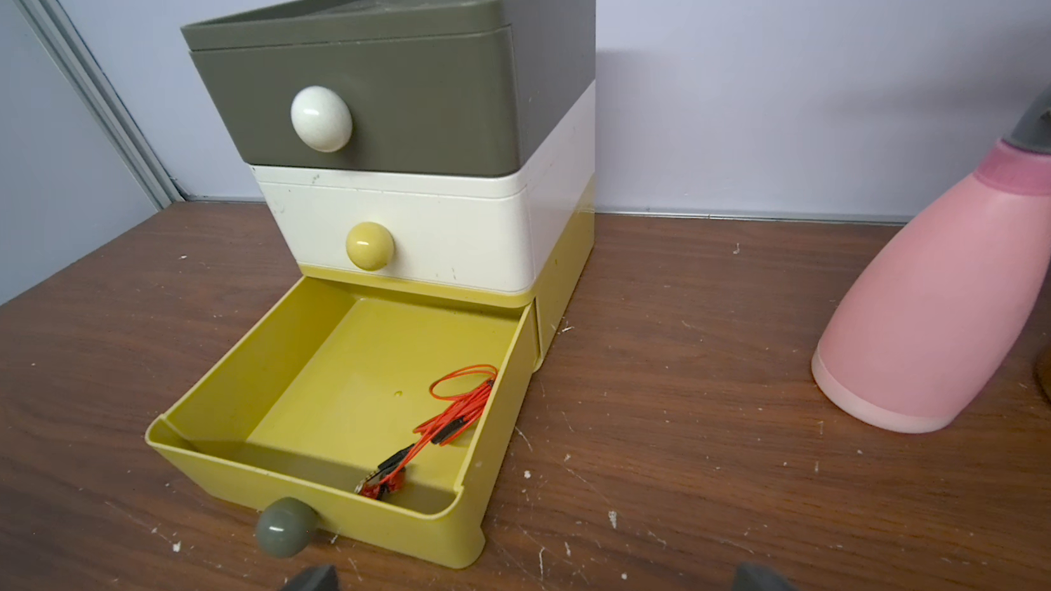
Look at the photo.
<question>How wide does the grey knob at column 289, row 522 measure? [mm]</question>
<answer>Approx. 29 mm.</answer>
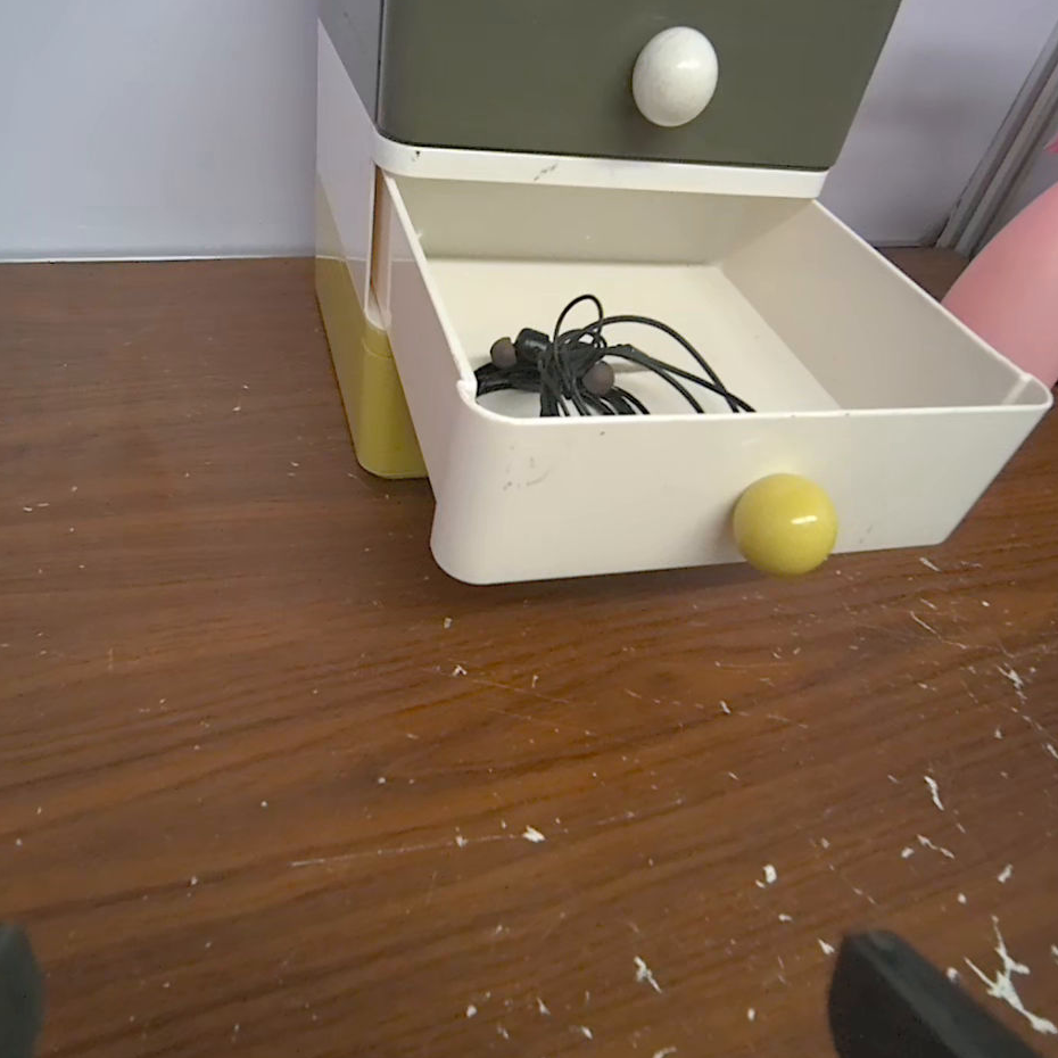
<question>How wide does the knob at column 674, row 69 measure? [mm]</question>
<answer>Approx. 29 mm.</answer>
